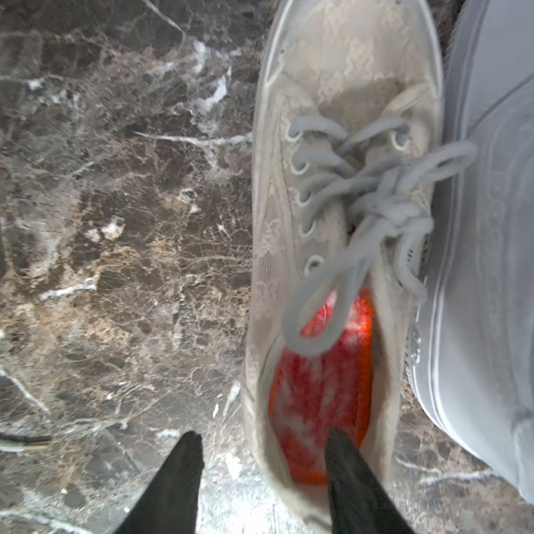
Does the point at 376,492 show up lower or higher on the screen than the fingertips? Lower.
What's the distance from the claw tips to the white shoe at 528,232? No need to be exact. 11 cm.
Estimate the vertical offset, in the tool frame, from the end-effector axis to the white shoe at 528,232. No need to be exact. Up by 6 cm.
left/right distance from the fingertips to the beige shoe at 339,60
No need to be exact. Right by 4 cm.
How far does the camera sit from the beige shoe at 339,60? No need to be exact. 14 cm.
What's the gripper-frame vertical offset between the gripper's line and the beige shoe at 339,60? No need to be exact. Up by 11 cm.
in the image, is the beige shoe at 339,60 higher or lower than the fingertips Higher.
